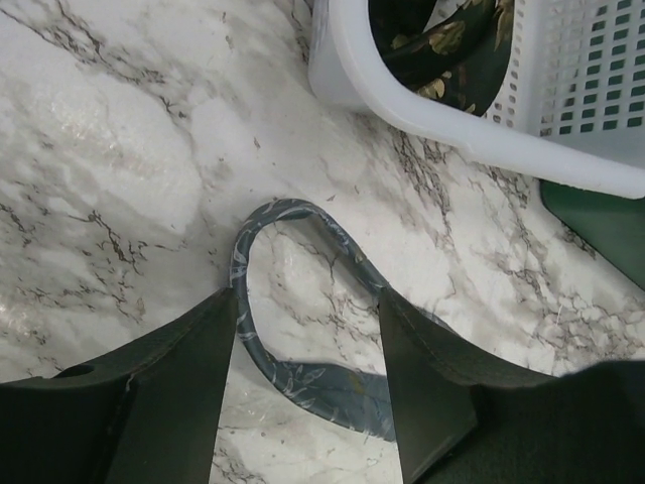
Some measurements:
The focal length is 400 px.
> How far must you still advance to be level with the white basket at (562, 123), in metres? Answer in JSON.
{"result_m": 0.179}
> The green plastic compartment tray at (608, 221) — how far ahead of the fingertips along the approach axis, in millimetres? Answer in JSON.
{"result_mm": 132}
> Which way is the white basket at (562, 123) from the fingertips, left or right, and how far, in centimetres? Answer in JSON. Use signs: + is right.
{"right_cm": 18.6}
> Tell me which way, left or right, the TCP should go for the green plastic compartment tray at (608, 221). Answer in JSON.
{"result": "right"}
